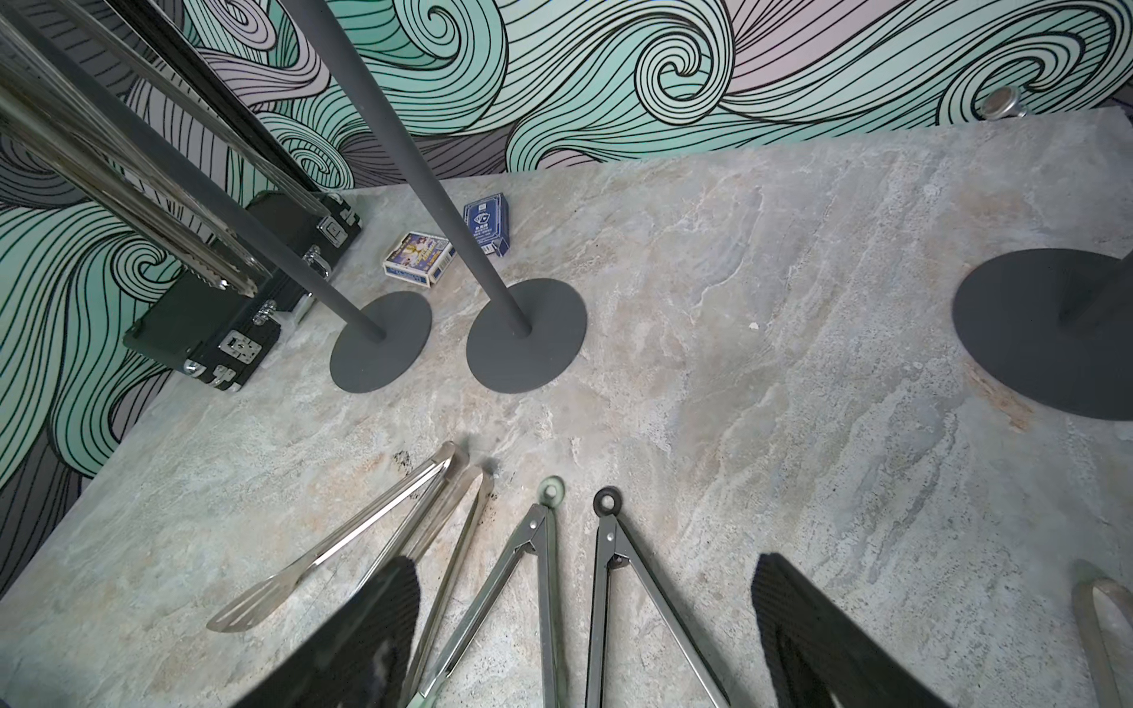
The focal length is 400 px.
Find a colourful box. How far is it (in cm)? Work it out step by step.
Position in the image: (422, 254)
Edges: (411, 282), (426, 234)
Size in the image = √((426 − 411)² + (282 − 234)²) = 50 px
Real size ≈ 7.3 cm
Distance from the camera = focal length × real size ÷ size in the image = 400 × 7.3 ÷ 50 = 58.4 cm
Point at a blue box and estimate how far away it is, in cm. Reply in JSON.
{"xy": [485, 215], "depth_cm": 55.2}
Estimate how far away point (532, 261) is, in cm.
50.1
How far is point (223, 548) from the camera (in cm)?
40.2
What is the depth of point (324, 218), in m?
0.601
